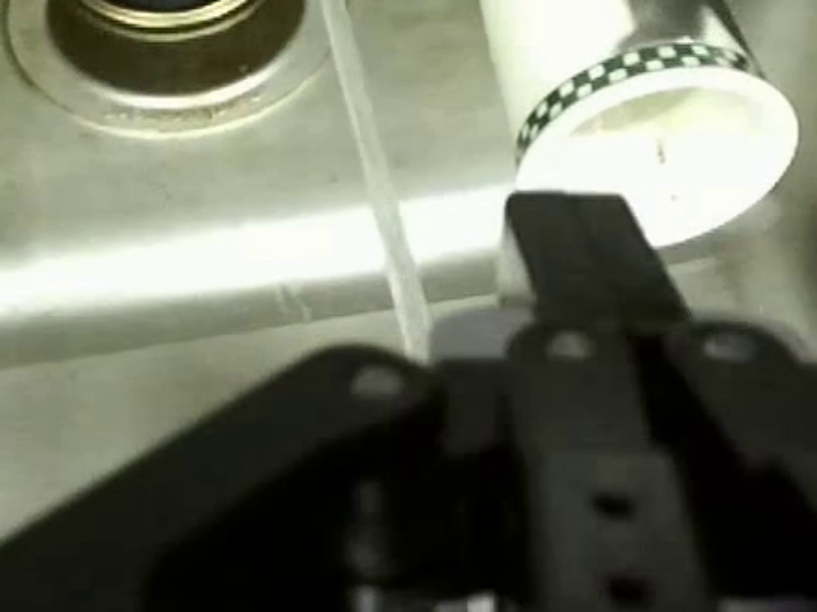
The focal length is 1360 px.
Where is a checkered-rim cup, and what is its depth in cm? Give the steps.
Pixel: (629, 13)
Edge pixels: (510, 139), (731, 11)
Size in pixels = sqrt((731 - 510)^2 + (139 - 11)^2) = 255 px
True size ≈ 7.8 cm
Depth = focal length * true size / size in pixels = 1360 * 7.8 / 255 = 41.6 cm
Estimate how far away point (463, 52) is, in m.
0.47
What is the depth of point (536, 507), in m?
0.10
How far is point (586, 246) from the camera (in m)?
0.15
